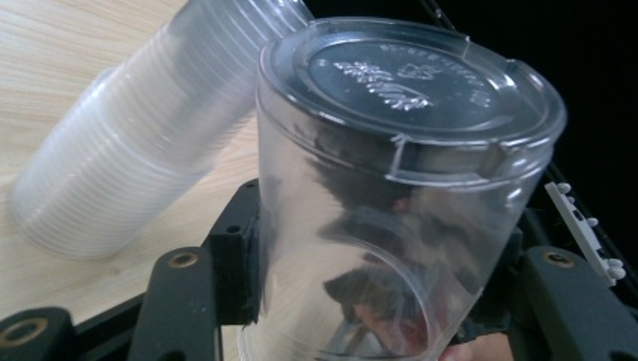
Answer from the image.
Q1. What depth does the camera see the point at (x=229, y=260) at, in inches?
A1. That's 2.9 in.

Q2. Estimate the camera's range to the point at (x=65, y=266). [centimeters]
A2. About 18.5 cm from the camera.

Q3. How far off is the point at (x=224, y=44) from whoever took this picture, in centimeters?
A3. 13.4 cm from the camera.

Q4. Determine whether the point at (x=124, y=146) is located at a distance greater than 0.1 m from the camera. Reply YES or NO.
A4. YES

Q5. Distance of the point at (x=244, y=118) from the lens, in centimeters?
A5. The point at (x=244, y=118) sits about 16.2 cm away.

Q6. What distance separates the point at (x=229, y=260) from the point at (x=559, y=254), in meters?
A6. They're about 0.071 m apart.

